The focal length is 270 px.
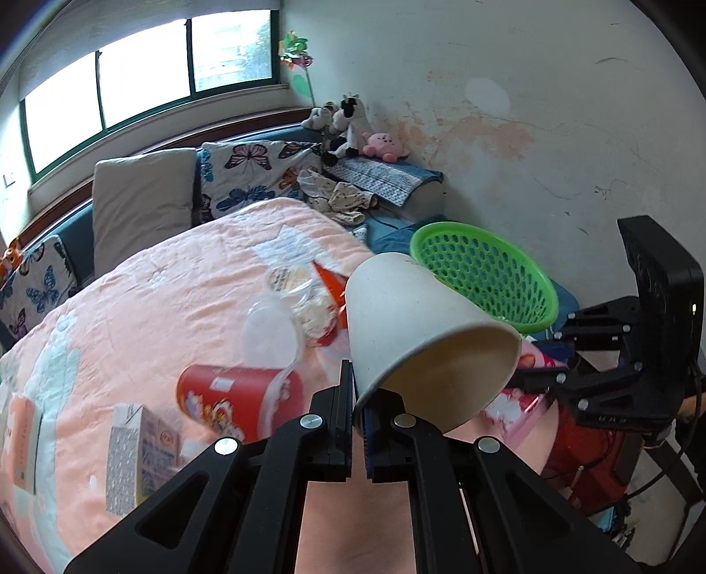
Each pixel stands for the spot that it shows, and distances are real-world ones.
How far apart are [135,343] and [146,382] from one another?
0.077 meters

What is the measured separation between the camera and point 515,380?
16.2 cm

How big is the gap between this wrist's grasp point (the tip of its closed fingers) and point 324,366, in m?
0.159

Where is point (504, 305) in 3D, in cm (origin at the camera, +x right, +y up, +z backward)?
(31.2, -1.1, -49.8)

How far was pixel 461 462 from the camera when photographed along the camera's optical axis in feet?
0.216

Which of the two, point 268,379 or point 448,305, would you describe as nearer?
point 448,305

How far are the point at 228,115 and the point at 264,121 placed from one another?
0.386 m

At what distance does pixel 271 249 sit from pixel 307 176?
2.724 ft

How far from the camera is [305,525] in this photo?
6.46 inches

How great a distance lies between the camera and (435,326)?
87 mm

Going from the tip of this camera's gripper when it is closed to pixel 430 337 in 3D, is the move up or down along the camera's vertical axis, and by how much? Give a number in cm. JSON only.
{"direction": "up", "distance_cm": 2.3}

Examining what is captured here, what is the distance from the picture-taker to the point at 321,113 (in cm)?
117.4

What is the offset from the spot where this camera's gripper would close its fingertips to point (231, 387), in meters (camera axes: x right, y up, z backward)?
(-0.091, -0.031, -0.054)

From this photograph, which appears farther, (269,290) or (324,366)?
(269,290)

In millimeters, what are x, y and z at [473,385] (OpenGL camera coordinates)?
(61, -42, -122)

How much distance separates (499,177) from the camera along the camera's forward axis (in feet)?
2.828

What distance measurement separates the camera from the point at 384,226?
1066 mm

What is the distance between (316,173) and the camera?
113.1 centimetres

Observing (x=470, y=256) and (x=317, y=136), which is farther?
(x=317, y=136)

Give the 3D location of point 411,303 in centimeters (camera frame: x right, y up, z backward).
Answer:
(2.3, -0.1, -10.4)

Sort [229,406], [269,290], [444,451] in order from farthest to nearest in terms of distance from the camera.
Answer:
1. [269,290]
2. [229,406]
3. [444,451]

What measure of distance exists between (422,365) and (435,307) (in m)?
0.054

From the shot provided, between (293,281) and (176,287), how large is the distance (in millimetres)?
210

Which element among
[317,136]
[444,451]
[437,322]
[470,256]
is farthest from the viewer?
[317,136]

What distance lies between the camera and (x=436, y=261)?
20.14 inches

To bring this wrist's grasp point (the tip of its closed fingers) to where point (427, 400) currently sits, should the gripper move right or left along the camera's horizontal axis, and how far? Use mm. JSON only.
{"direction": "right", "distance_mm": 39}

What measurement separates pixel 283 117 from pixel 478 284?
151.1 centimetres
